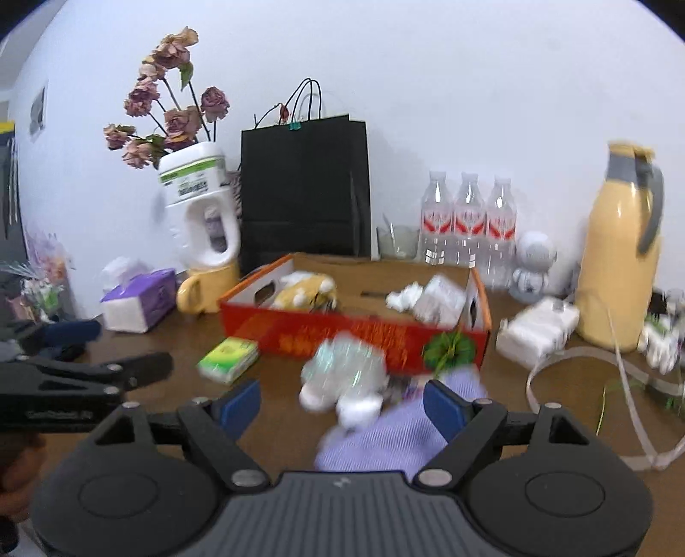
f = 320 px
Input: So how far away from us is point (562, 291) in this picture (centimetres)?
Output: 56.3 centimetres.
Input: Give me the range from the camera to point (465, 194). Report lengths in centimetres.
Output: 54.0 centimetres.
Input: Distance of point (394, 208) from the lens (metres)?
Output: 0.630 metres.
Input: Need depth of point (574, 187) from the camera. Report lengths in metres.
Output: 0.471 metres.
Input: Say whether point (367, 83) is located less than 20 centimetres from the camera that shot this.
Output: Nope.
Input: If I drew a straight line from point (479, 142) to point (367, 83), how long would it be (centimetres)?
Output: 25.4 centimetres.
